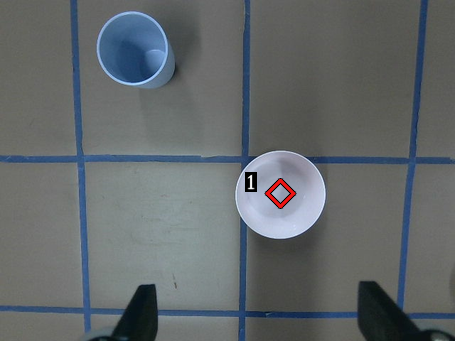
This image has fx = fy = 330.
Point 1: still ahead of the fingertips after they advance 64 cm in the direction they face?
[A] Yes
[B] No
[B]
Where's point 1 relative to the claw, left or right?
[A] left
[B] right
[B]
